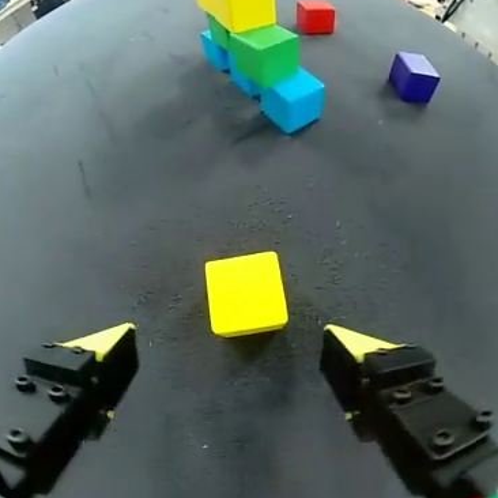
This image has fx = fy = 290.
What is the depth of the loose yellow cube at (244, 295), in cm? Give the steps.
Actual span ≈ 3.1 cm
Endpoints: (207, 301), (283, 289)
Span in pixels = sqrt((283 - 207)^2 + (301 - 289)^2) = 77 px
Depth = focal length * actual span / span in pixels = 290 * 3.1 / 77 = 11.7 cm
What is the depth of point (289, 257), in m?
0.147
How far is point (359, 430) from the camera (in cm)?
6.9
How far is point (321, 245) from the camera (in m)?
0.147
